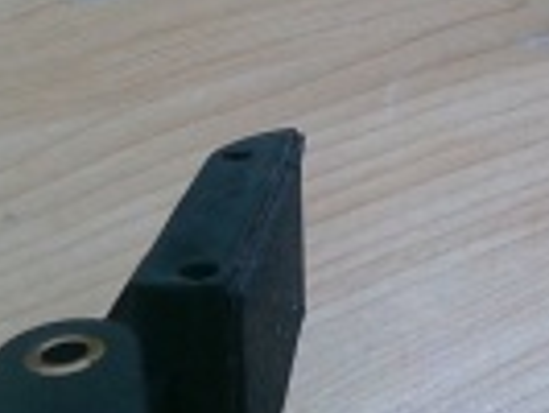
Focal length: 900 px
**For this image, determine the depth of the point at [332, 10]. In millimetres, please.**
I'd say 252 millimetres.

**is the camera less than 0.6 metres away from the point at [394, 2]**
Yes.

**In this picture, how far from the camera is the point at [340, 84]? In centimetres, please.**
Around 22.6 centimetres.

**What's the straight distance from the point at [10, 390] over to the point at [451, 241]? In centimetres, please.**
About 13.3 centimetres.

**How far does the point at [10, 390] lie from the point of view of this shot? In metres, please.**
0.067 metres or so.

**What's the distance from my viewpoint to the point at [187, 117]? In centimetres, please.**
21.5 centimetres from the camera.

